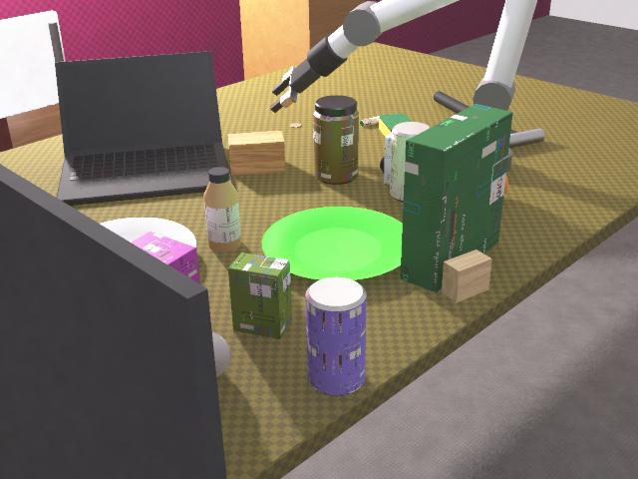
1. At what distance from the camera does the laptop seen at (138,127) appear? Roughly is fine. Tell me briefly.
Close to 5ft.
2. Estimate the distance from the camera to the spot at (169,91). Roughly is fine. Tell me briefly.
Somewhere near 5ft.
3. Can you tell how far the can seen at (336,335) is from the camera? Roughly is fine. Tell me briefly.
Around 3ft.
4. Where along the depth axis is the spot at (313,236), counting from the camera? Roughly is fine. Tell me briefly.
Somewhere near 4ft.
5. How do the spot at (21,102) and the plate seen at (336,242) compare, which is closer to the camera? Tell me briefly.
The plate seen at (336,242).
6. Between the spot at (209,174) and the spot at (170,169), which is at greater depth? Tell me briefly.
Probably the spot at (170,169).
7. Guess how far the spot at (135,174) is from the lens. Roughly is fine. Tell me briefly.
5ft.
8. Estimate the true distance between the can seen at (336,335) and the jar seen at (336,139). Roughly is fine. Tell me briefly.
About 2ft apart.
